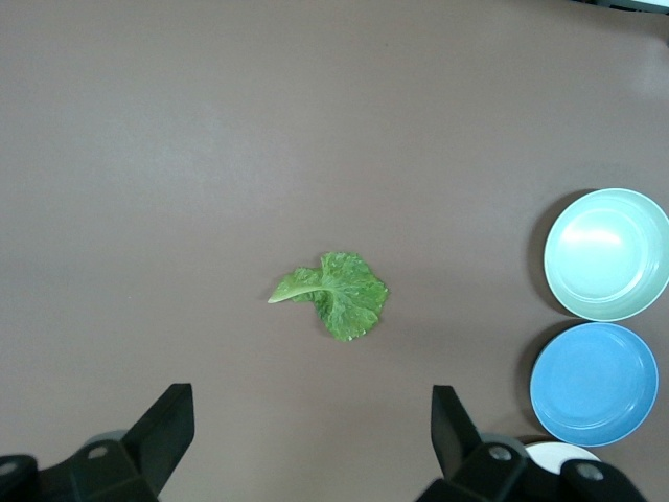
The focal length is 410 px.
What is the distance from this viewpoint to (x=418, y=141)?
0.60 m

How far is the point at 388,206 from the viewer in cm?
60.5

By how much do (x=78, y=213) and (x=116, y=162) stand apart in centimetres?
9.6

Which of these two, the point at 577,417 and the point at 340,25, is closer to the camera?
the point at 340,25

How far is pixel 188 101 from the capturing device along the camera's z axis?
1.910ft

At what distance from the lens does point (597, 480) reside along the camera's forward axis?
92 millimetres

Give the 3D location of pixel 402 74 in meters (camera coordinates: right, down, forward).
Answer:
(0.094, -0.262, 0.585)

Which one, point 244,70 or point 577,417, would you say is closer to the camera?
point 244,70

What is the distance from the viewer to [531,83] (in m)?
0.59

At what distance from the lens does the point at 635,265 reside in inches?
24.10

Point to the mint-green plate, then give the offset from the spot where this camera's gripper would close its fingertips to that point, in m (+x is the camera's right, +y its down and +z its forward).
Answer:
[606,254], offset (0.418, -0.064, 0.445)

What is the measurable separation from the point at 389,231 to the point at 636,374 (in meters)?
0.45

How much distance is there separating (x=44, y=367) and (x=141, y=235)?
0.847 feet

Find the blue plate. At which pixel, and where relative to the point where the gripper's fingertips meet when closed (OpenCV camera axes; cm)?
(593, 384), offset (41.1, 14.0, 46.6)

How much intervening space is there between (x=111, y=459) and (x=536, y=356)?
656mm

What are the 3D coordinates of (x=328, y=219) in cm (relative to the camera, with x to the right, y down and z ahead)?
(-1.4, -5.4, 60.5)

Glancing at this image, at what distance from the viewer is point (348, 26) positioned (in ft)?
1.89

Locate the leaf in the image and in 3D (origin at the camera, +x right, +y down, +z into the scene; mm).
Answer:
(335,296), at (-4, 60, 598)

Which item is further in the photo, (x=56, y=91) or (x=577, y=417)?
(x=577, y=417)

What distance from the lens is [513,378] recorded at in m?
0.64
